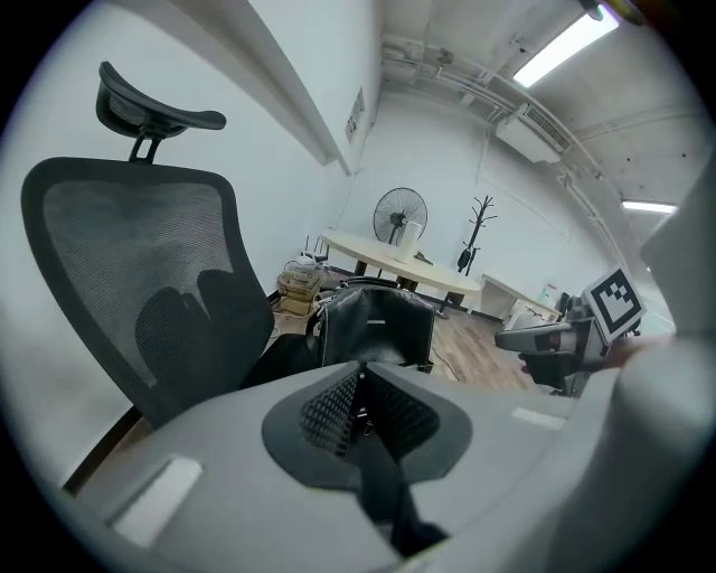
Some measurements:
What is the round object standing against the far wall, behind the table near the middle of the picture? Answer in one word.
Fan
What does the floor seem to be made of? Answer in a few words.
Wood or wood-look planks
What's the range from the camera to the bag near x=376, y=325 in metres? Use a full sentence.
In this image, the depth of the bag near x=376, y=325 is roughly 0.33 m.
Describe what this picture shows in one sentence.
A wide fisheye view from a gripper shows a white-walled room with a black mesh office chair on the left, a pale table and a coat rack further back, and another device with a black-and-white square marker on the right.
